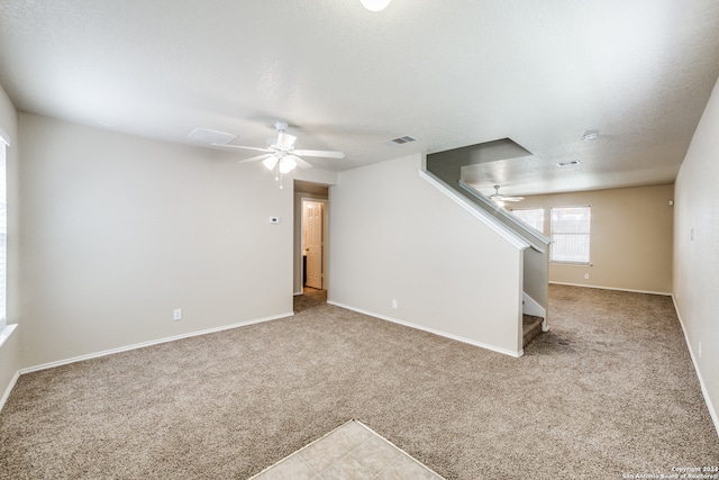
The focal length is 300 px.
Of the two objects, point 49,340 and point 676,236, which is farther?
point 676,236

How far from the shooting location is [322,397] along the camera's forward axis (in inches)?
102

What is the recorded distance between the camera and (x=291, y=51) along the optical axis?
1930 millimetres

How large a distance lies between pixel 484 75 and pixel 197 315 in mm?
4265

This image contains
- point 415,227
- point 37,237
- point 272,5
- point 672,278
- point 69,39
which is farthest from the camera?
point 672,278

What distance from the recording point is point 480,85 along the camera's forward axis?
2365 mm

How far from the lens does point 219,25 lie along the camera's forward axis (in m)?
1.70

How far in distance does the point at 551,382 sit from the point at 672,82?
8.62 feet

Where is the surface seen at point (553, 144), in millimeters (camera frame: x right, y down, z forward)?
(2456, -1210, 3846)

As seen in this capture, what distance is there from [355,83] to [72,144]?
3.15 m

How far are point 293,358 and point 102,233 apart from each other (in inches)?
101

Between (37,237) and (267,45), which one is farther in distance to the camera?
(37,237)

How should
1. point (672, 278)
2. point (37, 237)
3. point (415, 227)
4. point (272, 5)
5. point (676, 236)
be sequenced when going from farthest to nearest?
1. point (672, 278)
2. point (676, 236)
3. point (415, 227)
4. point (37, 237)
5. point (272, 5)

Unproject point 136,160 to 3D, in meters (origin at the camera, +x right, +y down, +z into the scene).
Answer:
(-2.65, -0.95, 3.60)

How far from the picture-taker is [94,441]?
204 cm

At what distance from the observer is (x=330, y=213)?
5859 millimetres

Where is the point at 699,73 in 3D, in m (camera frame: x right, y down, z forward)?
(2.36, -1.16, 2.11)

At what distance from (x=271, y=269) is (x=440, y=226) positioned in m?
2.68

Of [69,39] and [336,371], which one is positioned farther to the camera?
[336,371]

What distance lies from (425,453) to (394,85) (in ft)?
8.55

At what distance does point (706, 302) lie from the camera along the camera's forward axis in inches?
102

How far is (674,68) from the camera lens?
2045mm

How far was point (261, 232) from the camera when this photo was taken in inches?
185
